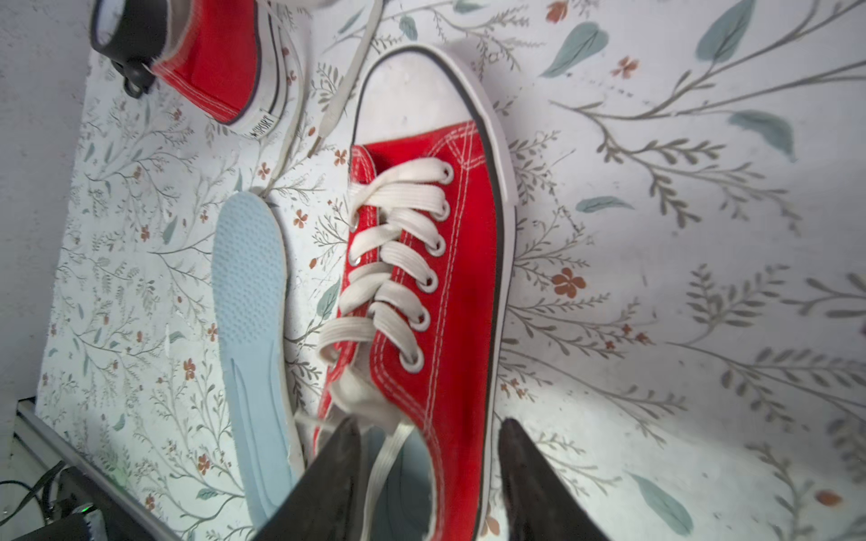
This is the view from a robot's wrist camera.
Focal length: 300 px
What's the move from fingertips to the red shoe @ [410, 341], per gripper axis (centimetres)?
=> 0.7 to the left, then 1.8 up, then 2.2 forward
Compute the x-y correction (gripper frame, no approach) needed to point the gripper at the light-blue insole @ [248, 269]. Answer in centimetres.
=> 14.7 to the left, then 2.4 down
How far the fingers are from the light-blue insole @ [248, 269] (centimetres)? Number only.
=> 21.3
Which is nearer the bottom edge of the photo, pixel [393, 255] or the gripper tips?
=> the gripper tips
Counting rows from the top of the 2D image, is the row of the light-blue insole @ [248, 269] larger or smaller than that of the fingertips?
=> smaller
